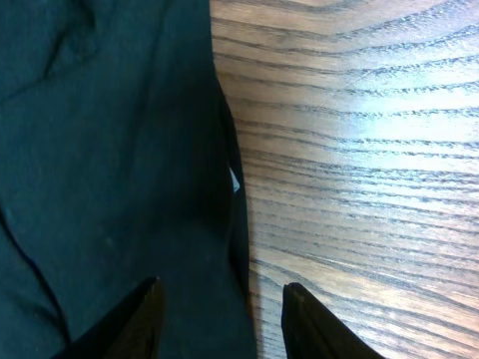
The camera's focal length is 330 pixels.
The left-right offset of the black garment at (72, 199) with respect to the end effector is 55 millimeters to the left.
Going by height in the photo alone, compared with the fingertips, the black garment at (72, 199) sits higher.
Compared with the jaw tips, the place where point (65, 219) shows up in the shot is higher.
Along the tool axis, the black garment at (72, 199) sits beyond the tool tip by 32 millimeters.
